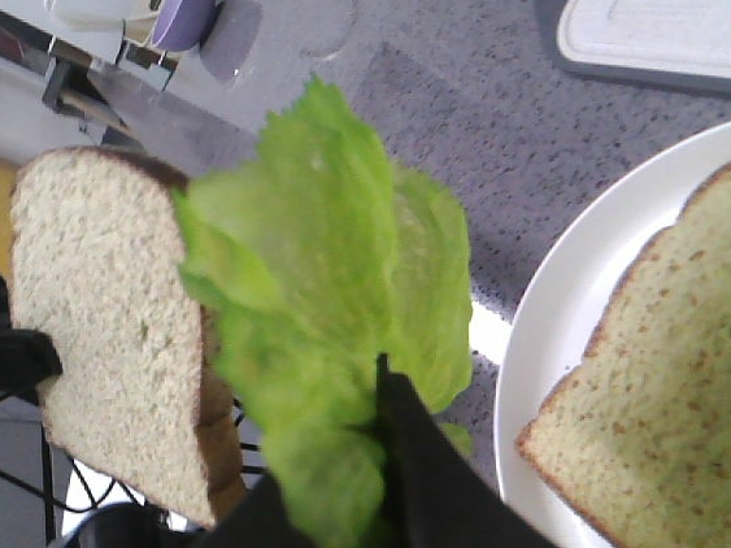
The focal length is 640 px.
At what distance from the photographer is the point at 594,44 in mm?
297

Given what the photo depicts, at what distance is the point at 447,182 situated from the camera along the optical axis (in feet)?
1.179

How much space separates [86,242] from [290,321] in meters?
0.178

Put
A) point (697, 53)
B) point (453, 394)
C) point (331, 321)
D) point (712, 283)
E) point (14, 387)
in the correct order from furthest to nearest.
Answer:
point (14, 387) → point (697, 53) → point (712, 283) → point (453, 394) → point (331, 321)

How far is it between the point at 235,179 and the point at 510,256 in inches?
8.94

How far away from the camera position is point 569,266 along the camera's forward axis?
0.854 ft

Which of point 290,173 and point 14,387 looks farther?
point 14,387

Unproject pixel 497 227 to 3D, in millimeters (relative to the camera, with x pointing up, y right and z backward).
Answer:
(23, 66, -318)

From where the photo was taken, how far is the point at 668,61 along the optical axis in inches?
10.32

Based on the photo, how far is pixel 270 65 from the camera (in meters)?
0.652

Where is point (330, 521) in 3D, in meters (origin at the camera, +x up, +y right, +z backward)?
(-0.028, -0.004, -0.073)

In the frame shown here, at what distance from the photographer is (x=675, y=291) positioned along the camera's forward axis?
0.207 meters

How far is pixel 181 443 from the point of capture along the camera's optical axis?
24.5cm

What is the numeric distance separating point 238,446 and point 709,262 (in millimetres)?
181

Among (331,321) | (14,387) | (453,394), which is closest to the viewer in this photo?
(331,321)

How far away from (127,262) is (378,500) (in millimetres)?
180

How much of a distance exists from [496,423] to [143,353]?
0.138 meters

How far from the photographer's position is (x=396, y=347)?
0.117 metres

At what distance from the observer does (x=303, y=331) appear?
93 millimetres

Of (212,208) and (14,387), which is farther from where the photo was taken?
(14,387)

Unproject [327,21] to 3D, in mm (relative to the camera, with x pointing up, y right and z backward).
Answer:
(226, -34, -568)
